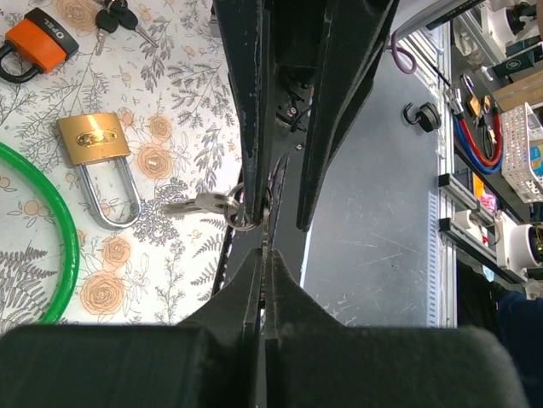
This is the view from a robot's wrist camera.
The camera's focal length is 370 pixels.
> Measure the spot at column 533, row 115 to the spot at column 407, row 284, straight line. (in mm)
1102 mm
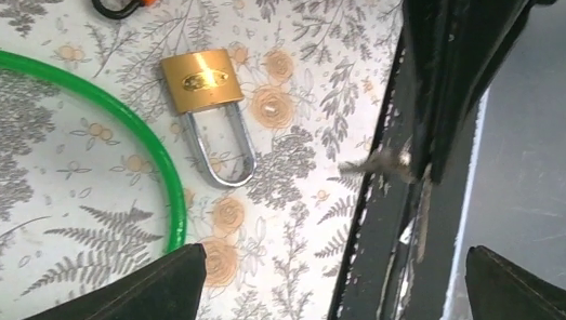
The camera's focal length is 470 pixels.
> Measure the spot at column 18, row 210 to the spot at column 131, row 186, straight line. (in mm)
74 mm
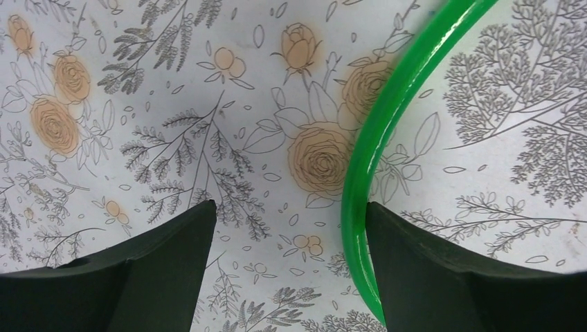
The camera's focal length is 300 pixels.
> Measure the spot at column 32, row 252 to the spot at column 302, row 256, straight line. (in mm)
250 mm
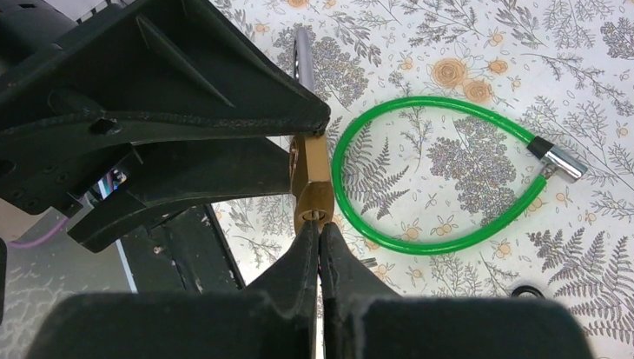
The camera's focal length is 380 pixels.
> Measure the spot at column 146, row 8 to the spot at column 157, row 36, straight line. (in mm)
12 mm
